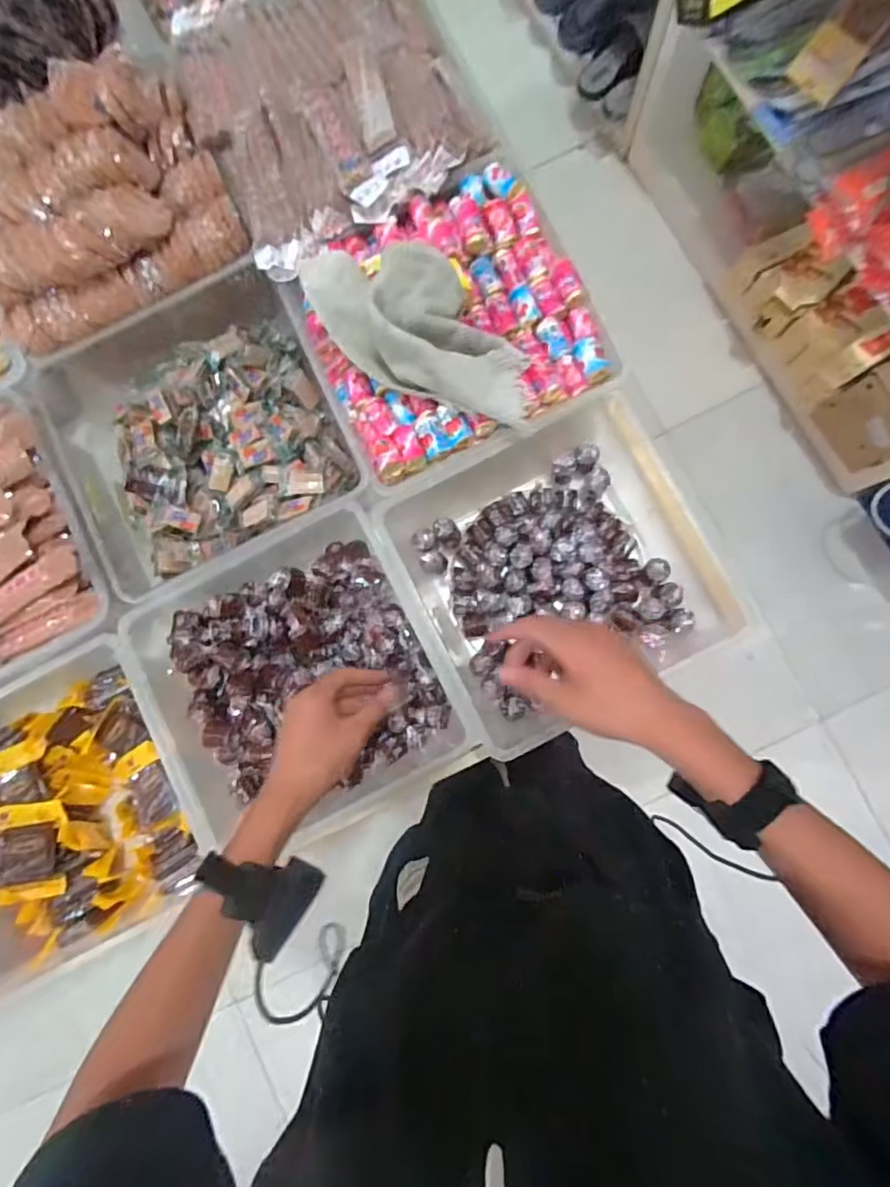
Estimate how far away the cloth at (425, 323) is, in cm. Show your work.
Endpoints: (301, 264), (525, 422)
True size ≈ 26.2 cm
Size in the image = √((525 − 301)² + (422 − 264)²) = 274 px
Focal length ≈ 570 px
Distance from the camera = focal length × true size ÷ size in the image = 570 × 26.2 ÷ 274 = 54.5 cm
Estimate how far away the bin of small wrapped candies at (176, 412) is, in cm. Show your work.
Endpoints: (73, 495), (314, 372)
True size ≈ 31.9 cm
Size in the image = √((314 − 73)² + (495 − 372)²) = 271 px
Distance from the camera = focal length × true size ÷ size in the image = 570 × 31.9 ÷ 271 = 67.1 cm
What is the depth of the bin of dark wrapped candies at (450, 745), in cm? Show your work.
Endpoints: (209, 843), (471, 708)
True size ≈ 33.0 cm
Size in the image = √((471 − 209)² + (843 − 708)²) = 295 px
Distance from the camera = focal length × true size ÷ size in the image = 570 × 33.0 ÷ 295 = 63.8 cm
